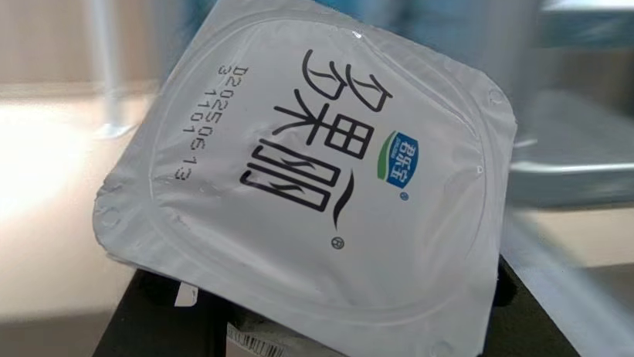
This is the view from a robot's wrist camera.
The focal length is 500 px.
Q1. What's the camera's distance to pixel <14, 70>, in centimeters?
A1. 100.2 cm.

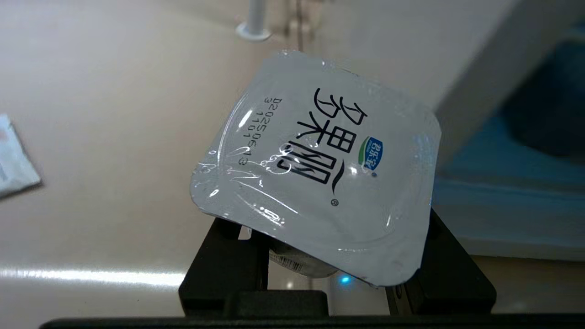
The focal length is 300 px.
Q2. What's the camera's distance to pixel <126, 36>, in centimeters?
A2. 47.2 cm.

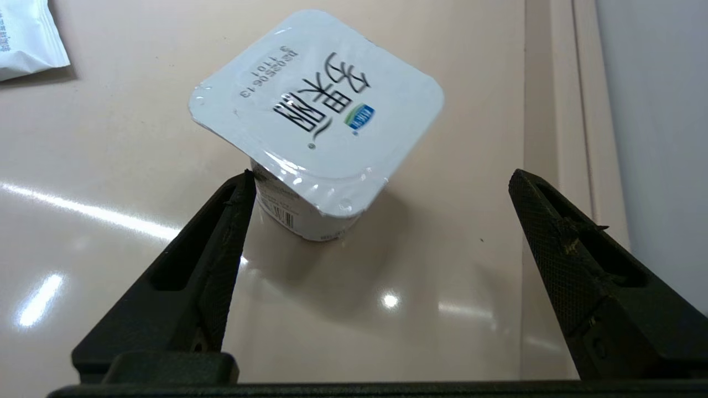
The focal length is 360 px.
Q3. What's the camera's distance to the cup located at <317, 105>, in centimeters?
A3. 10.5 cm.

